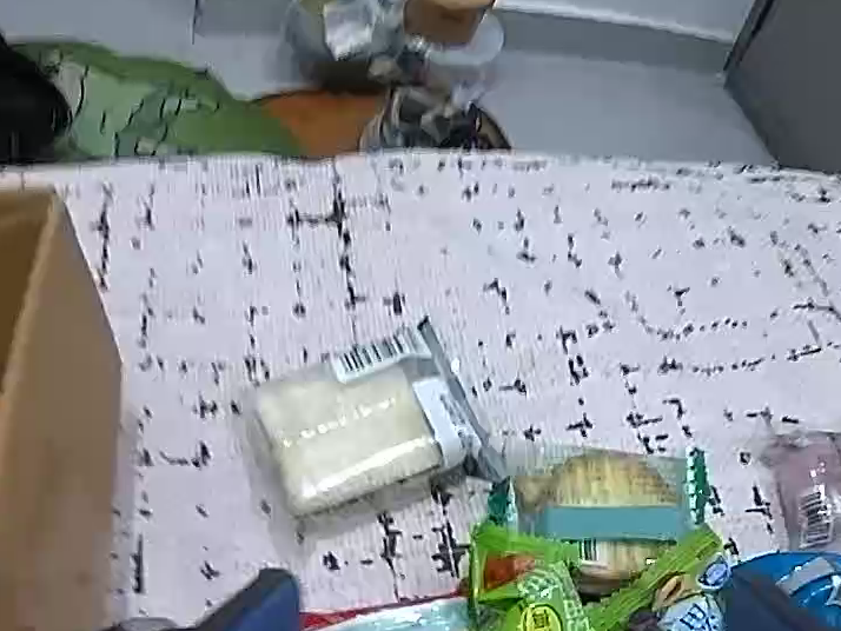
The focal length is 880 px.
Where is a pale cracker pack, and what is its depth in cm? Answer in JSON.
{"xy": [356, 433], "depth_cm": 27.2}
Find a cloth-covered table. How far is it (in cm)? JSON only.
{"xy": [762, 298], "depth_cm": 37.1}
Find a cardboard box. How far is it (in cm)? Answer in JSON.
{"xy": [67, 345], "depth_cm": 20.7}
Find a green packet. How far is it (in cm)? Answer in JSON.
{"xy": [538, 622], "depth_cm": 22.7}
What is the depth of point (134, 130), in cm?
102.4
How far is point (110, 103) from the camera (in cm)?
104.8
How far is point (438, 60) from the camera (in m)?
1.16
